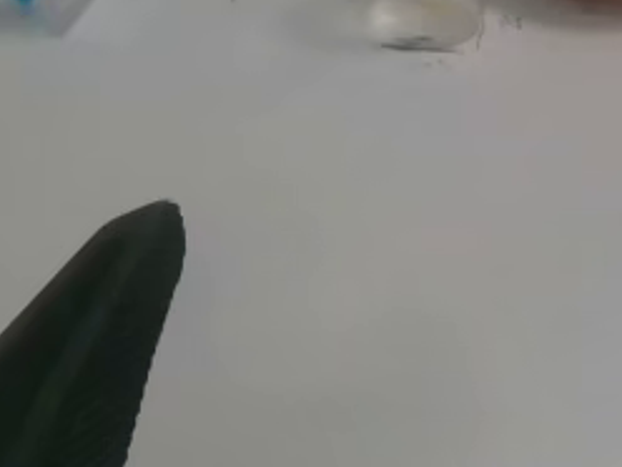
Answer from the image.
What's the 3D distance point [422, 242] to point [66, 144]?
The distance of point [422, 242] from point [66, 144] is about 6.9 in.
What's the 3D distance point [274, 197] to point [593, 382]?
The distance of point [274, 197] from point [593, 382] is about 6.2 in.
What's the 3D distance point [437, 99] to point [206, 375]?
The distance of point [437, 99] from point [206, 375] is about 8.1 in.
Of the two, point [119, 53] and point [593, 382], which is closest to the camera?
Comparing point [119, 53] and point [593, 382], the smaller distance from the camera belongs to point [593, 382].
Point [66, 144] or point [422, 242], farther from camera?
Out of point [66, 144] and point [422, 242], the one further from the camera is point [66, 144].
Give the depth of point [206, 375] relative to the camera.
From where the picture was taken, point [206, 375] is about 11.1 in away.
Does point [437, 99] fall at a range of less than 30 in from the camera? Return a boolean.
True
